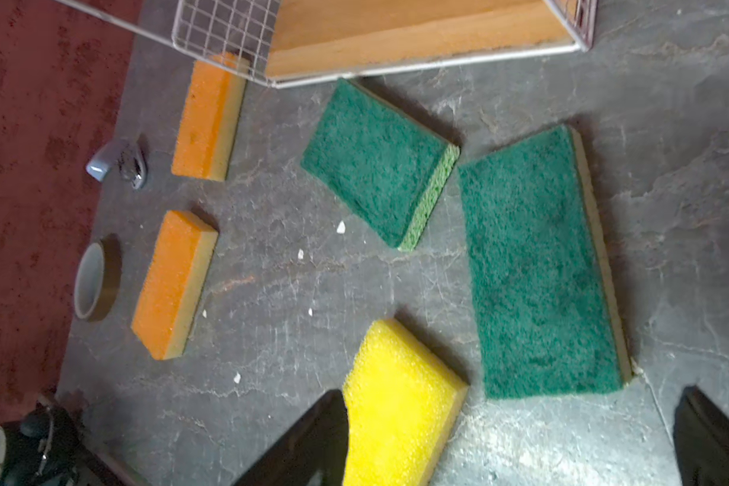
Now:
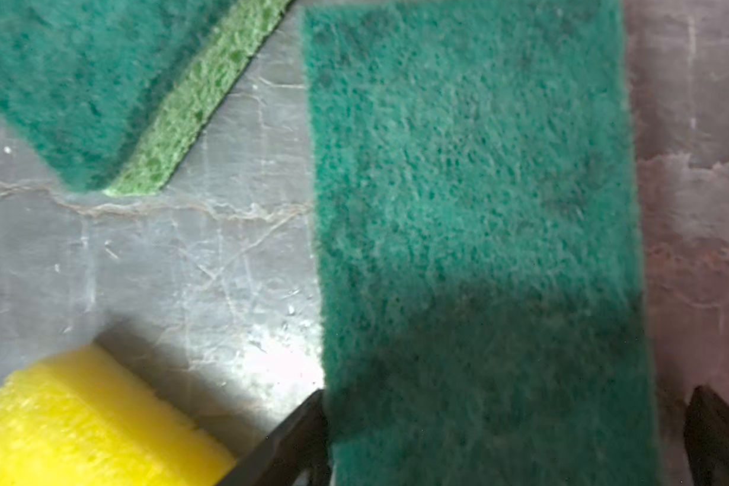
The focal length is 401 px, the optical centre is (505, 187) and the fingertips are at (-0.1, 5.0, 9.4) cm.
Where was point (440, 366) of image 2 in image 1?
[514, 298]
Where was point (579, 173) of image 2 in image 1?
[559, 208]
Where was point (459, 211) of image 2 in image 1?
[515, 232]
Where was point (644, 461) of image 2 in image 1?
[600, 333]
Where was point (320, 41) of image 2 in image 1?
[462, 176]
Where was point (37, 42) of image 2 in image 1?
[378, 197]
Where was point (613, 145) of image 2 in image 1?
[570, 193]
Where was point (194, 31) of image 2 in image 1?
[423, 182]
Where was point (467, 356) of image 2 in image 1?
[524, 293]
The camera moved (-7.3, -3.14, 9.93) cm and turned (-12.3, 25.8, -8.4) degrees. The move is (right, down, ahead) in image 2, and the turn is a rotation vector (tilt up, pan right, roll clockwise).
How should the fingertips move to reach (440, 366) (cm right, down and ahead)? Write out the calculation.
Same point in image 1: (514, 298)
Lens distortion: small
Without the rotation = (514, 298) rotated by (12.3, -25.8, 8.4) degrees = (314, 201)
Parallax in y = 201 - 366 = -165 px
Pixels from centre = 201 - 187 = 14 px
Depth = (focal length × move down - pixels from centre × move ahead) / parallax = (401 × (-3.14) - 14 × 9.93) / (-165) = (-1259.14 - 139.02) / (-165) = -1398.16 / (-165) = 8.5 cm
Right of the camera ≈ -1.4 cm
Down from the camera ≈ 3.5 cm
From the fingertips = (right, down, depth) - fingertips = (-1.4, 3.5, 8.5) - (-0.1, 5.0, 9.4) = (-1.3, -1.5, -0.9) cm
Is that point where the fingertips would close? maybe
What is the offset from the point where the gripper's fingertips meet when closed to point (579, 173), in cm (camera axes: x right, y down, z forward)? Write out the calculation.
Same point in image 1: (559, 208)
Lens distortion: small
Without the rotation = (559, 208) rotated by (12.3, -25.8, 8.4) degrees = (376, 113)
Parallax in x = 376 - 579 = -203 px
Pixels from centre = 376 - 505 = -129 px
Depth = (focal length × move right - pixels from centre × move ahead) / parallax = (401 × (-7.3) - (-129) × 9.93) / (-203) = (-2927.3 - (-1280.97)) / (-203) = -1646.33 / (-203) = 8.1 cm
Right of the camera = (x - centre x) × depth / focal length = (579 - 505) × 8.1 / 401 = 1.5 cm
Down from the camera = (y - centre y) × depth / focal length = (173 - 187) × 8.1 / 401 = -0.3 cm
From the fingertips = (right, down, depth) - fingertips = (1.5, -0.3, 8.1) - (-0.1, 5.0, 9.4) = (1.6, -5.3, -1.3) cm
Is that point where the fingertips would close? no
